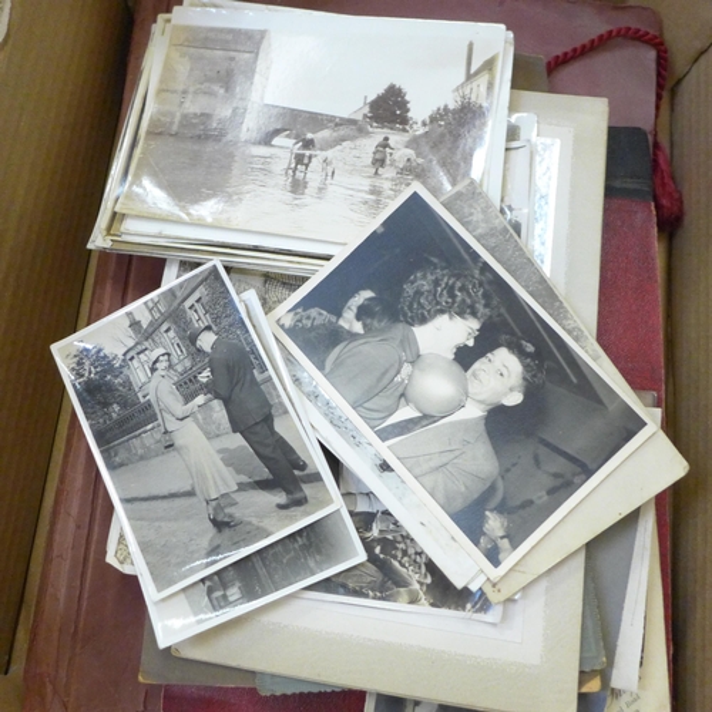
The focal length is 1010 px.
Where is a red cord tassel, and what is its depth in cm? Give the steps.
Position in the image: (660, 155)
Edges: (610, 30), (679, 224)
Span in pixels = sqrt((679 - 610)^2 + (224 - 30)^2) = 206 px
True span ≈ 9.8 cm
Distance = focal length * true span / span in pixels = 1010 * 9.8 / 206 = 48.0 cm
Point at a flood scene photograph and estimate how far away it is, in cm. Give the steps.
Position in the image: (311, 120)
Edges: (137, 151), (496, 89)
Span in pixels = sqrt((496 - 137)^2 + (151 - 89)^2) = 364 px
True span ≈ 16.0 cm
Distance = focal length * true span / span in pixels = 1010 * 16.0 / 364 = 44.4 cm
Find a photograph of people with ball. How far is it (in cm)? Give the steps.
Position in the image: (459, 380)
Edges: (339, 255), (576, 500)
Span in pixels = sqrt((576 - 339)^2 + (500 - 255)^2) = 341 px
True span ≈ 14.1 cm
Distance = focal length * true span / span in pixels = 1010 * 14.1 / 341 = 41.8 cm
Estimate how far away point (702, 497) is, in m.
0.437
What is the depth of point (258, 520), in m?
0.413
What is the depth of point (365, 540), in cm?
41.9
